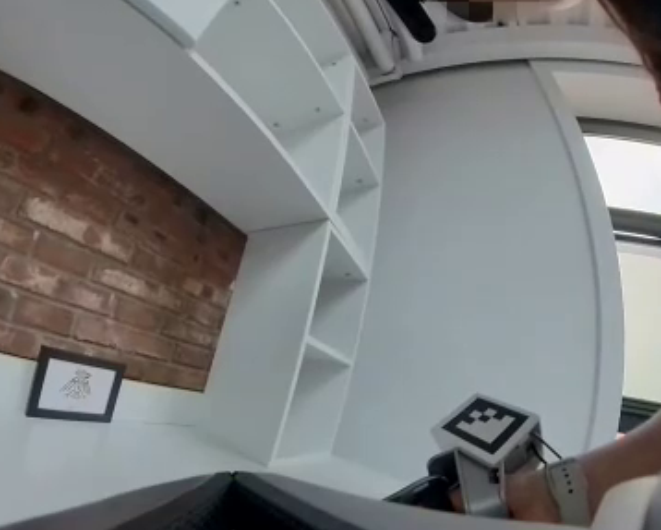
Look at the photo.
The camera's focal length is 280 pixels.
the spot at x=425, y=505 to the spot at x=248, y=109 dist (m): 0.507
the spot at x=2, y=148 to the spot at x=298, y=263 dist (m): 0.612
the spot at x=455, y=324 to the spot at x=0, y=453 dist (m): 1.202
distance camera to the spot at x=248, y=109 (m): 0.400
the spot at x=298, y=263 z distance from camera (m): 0.605
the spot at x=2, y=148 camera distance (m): 0.267
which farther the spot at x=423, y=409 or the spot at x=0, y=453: spot at x=423, y=409
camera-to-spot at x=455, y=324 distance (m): 1.024
